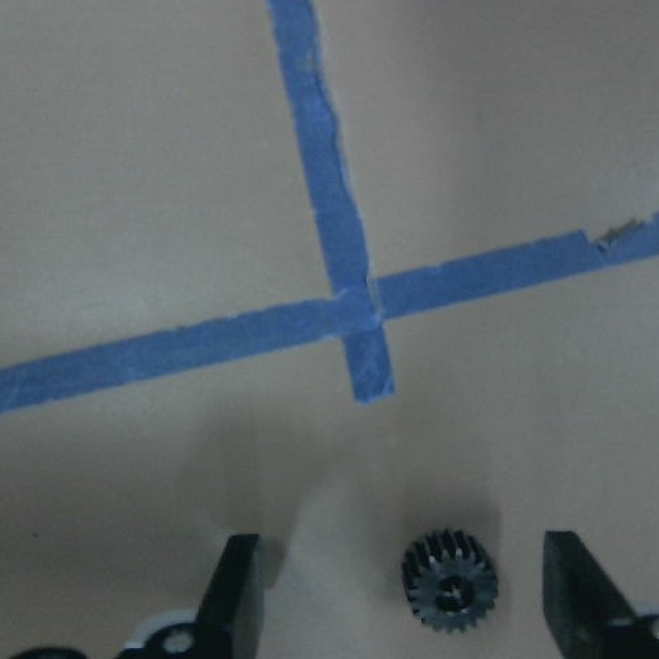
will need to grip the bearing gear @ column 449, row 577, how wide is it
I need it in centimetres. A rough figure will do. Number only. 2
